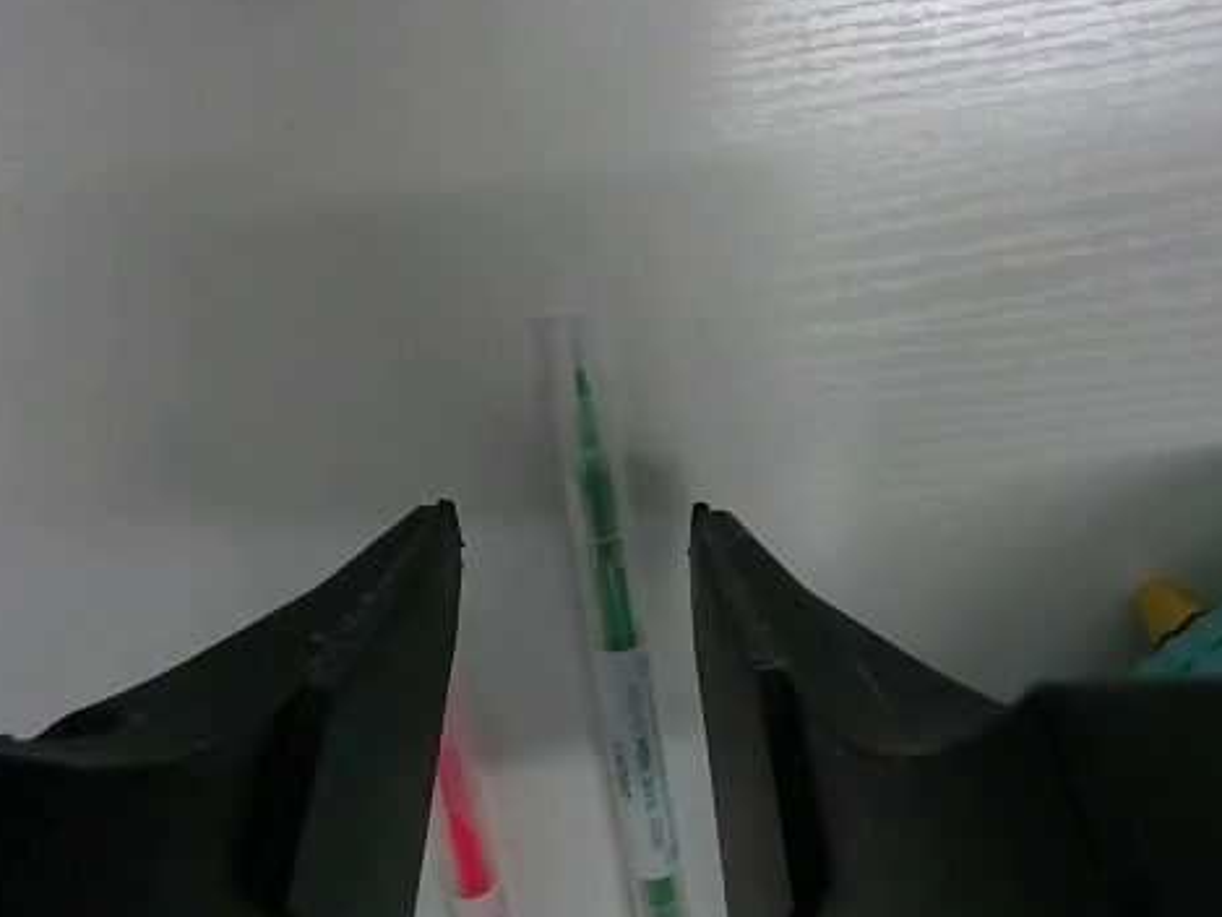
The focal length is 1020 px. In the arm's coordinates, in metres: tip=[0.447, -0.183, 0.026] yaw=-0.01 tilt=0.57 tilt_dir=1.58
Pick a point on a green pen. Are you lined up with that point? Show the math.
Green pen: pixel (613, 636)
Going straight down, the gripper lands at: (574, 497)
Gap right in the picture ≈ 0.005 m
Gap up in the picture ≈ -0.025 m
Picture right, in the arm's axes = (cos(yaw), sin(yaw)) = (cos(-0.01), sin(-0.01)) = (1.000, -0.010)
Picture up, in the arm's axes = (-sin(yaw), cos(yaw)) = (0.010, 1.000)
Move = gap right × picture right + gap up × picture up = 0.005 × (1.000, -0.010) + (-0.025) × (0.010, 1.000) = (0.005, -0.025) m
Target = tip + move = (0.447, -0.183) + (0.005, -0.025) = (0.452, -0.208) m
Distance to move = √(0.005² + (-0.025)²) = 0.025 m
Lined up (within 0.02 m)? 0.025 ≥ 0.02, so no
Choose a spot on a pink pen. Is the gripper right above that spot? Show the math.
Pink pen: pixel (472, 871)
Going straight down, the gripper lands at: (574, 497)
Gap right in the picture ≈ -0.020 m
Gap up in the picture ≈ -0.075 m
Picture right, in the arm's axes = (cos(yaw), sin(yaw)) = (cos(-0.01), sin(-0.01)) = (1.000, -0.010)
Picture up, in the arm's axes = (-sin(yaw), cos(yaw)) = (0.010, 1.000)
Move = gap right × picture right + gap up × picture up = -0.020 × (1.000, -0.010) + (-0.075) × (0.010, 1.000) = (-0.021, -0.075) m
Target = tip + move = (0.447, -0.183) + (-0.021, -0.075) = (0.426, -0.258) m
Distance to move = √((-0.021)² + (-0.075)²) = 0.078 m
Lined up (within 0.02 m)? 0.078 ≥ 0.02, so no
